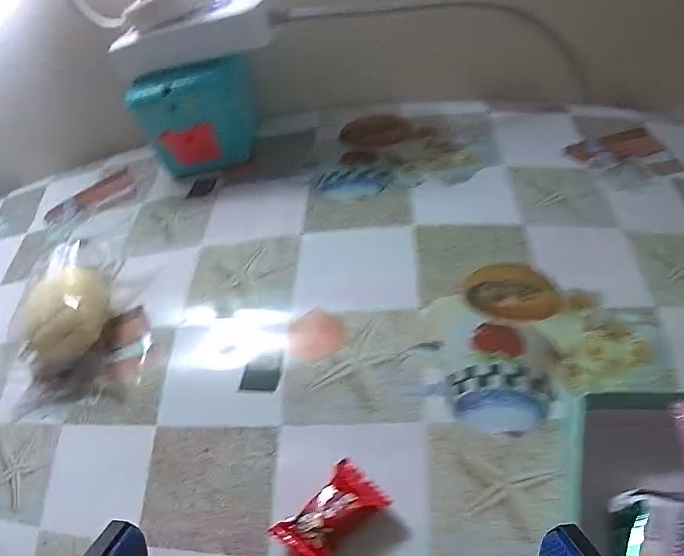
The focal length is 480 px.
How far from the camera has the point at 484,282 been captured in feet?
0.813

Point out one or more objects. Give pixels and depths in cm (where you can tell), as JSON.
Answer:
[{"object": "checkered tablecloth", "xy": [215, 476], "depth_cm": 19.8}, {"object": "teal cube", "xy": [192, 109], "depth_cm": 30.5}, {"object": "white power strip", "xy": [196, 28], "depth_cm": 26.9}, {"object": "clear bag", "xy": [70, 313]}, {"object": "small red candy wrapper", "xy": [329, 516], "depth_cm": 16.5}]

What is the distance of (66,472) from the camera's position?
209 mm

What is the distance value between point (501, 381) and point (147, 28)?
0.314 m

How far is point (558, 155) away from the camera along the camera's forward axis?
31.3cm

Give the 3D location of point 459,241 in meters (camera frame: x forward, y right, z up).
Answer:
(0.269, 0.067, 0.023)

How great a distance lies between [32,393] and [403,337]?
9.03 inches

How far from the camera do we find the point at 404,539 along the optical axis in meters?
0.169

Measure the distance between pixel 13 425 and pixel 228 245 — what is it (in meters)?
0.180

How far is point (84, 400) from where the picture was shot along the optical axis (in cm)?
23.7

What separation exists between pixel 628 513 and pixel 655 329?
0.111m

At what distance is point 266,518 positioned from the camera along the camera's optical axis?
18.2cm

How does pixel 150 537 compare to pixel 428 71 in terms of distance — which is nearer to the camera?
pixel 150 537

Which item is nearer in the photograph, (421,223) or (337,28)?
(421,223)

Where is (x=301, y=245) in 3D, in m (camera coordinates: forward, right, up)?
(0.284, -0.024, 0.019)

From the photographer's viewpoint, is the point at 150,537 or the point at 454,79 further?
the point at 454,79

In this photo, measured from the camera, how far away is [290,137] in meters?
0.370

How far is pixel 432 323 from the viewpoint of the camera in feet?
0.771
